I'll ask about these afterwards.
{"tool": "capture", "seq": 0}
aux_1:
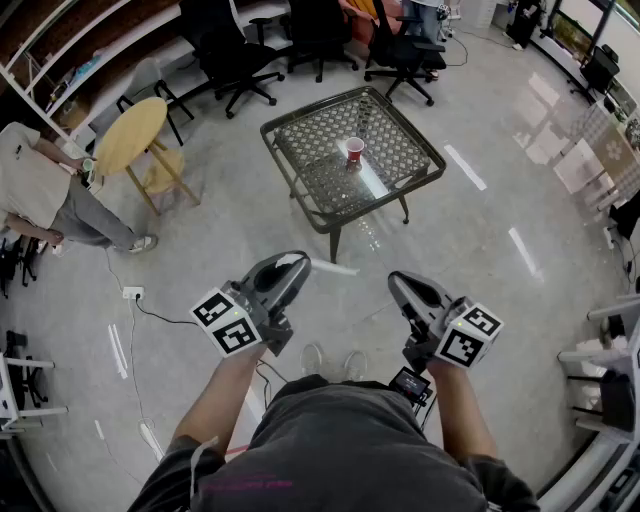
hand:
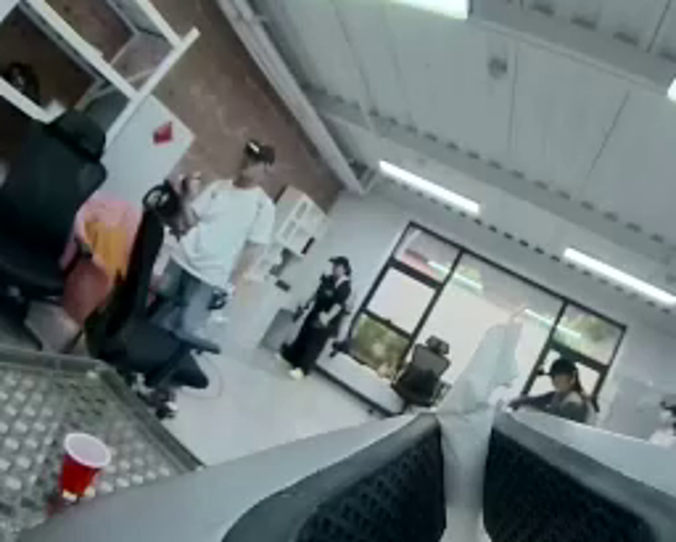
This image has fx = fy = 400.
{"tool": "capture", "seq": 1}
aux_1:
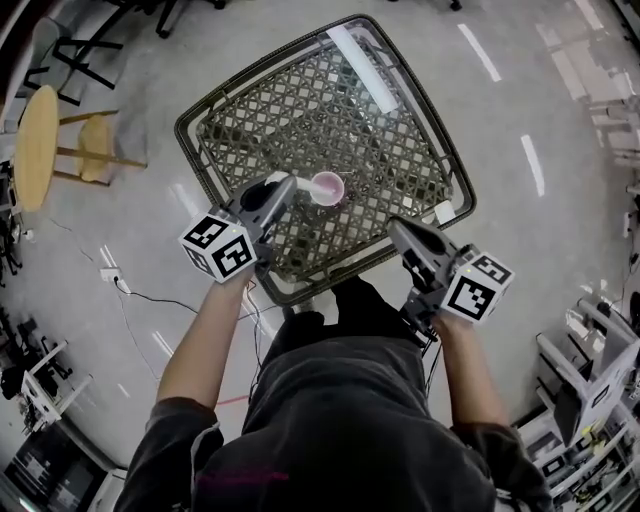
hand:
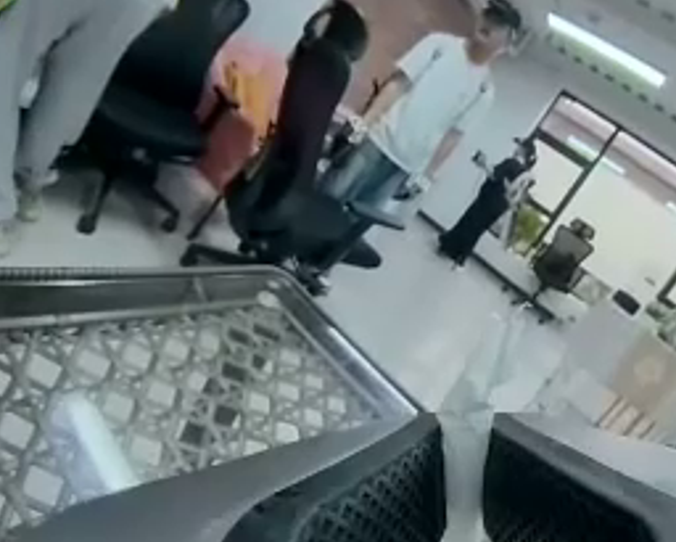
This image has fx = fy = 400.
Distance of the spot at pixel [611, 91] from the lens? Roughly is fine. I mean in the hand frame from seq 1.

around 12ft

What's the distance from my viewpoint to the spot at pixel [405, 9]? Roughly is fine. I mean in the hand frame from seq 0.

around 7ft

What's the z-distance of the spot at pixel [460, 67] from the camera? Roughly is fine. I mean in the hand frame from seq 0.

around 8ft

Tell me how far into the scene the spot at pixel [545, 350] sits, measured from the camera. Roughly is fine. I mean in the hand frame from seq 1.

around 11ft

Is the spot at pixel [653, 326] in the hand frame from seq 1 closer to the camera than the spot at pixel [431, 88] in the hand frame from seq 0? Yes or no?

yes

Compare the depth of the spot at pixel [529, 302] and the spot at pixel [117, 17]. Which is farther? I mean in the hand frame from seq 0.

the spot at pixel [529, 302]

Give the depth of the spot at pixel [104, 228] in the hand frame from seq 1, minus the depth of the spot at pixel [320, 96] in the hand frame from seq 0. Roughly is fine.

-9ft

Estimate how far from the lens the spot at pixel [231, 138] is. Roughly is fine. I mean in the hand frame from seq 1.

around 5ft

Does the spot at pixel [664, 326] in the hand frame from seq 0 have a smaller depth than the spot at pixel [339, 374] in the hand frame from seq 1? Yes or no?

no

